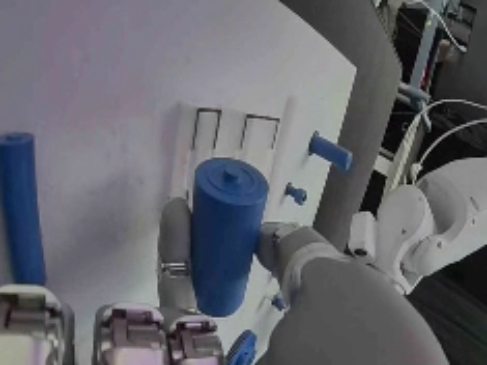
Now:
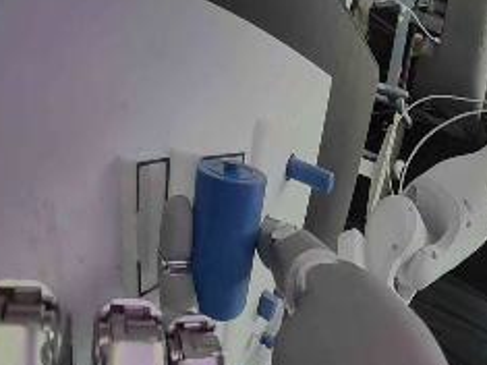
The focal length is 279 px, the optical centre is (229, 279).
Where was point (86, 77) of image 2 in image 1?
[163, 32]
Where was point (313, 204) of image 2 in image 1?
[332, 179]
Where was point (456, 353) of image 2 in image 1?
[457, 361]
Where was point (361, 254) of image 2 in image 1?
[372, 235]
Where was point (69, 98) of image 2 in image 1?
[149, 45]
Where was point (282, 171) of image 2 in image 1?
[306, 145]
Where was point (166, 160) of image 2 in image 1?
[218, 111]
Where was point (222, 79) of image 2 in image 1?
[264, 54]
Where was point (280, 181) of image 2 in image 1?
[303, 155]
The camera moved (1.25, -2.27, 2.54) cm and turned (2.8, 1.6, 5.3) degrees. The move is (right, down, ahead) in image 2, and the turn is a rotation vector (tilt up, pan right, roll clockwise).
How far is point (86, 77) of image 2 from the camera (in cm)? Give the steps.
In image 1: (163, 32)
Lens distortion: too large to triangulate
Estimated depth ≈ 8.8 cm
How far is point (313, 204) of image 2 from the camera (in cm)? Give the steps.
In image 1: (332, 179)
Lens distortion: too large to triangulate
Estimated depth ≈ 36.9 cm
